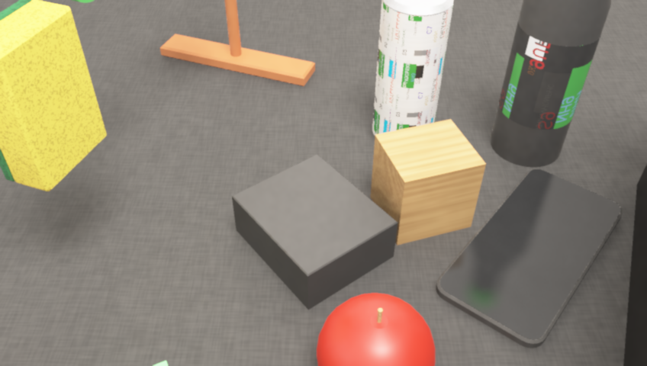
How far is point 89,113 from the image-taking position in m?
0.386

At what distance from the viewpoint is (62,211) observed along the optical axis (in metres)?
0.482

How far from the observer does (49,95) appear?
348 mm

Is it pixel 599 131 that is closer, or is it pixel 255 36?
pixel 599 131

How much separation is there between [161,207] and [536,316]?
11.22 inches

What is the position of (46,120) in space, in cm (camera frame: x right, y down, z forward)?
(-15.6, -3.5, 35.1)

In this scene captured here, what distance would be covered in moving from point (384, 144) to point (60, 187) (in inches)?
10.40

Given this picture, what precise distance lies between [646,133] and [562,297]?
0.747ft

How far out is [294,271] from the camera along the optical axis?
40.6cm

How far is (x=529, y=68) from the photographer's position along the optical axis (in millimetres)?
468

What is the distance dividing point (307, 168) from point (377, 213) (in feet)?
0.222

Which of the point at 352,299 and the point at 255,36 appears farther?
the point at 255,36

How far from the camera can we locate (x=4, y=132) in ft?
1.129

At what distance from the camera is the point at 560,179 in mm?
500

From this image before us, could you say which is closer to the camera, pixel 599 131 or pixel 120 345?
pixel 120 345

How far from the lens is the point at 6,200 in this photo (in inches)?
19.31

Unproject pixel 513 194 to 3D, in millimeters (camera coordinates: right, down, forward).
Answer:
(148, 9, 486)

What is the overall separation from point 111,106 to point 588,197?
16.76 inches

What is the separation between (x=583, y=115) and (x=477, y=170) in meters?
0.205

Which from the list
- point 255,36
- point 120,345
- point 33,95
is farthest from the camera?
point 255,36

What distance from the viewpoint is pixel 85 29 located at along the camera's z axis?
0.690 m

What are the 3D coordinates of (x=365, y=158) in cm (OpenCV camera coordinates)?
(3.5, -2.1, 53.1)

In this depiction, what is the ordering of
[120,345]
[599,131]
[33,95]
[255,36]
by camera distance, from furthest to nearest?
1. [255,36]
2. [599,131]
3. [120,345]
4. [33,95]
